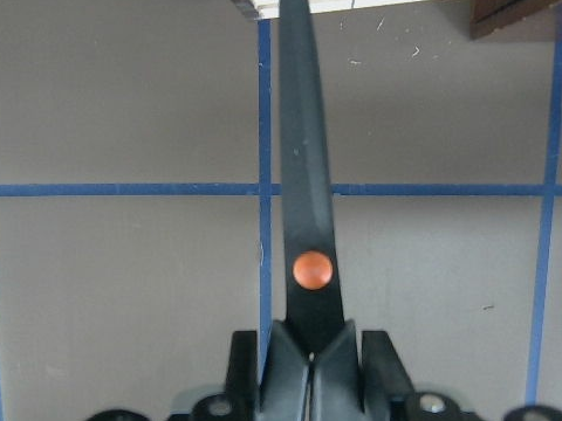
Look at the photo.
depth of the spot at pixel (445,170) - 463 mm.
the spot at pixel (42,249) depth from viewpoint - 452 mm.
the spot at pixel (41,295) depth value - 454 mm.
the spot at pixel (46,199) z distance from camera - 449 mm.
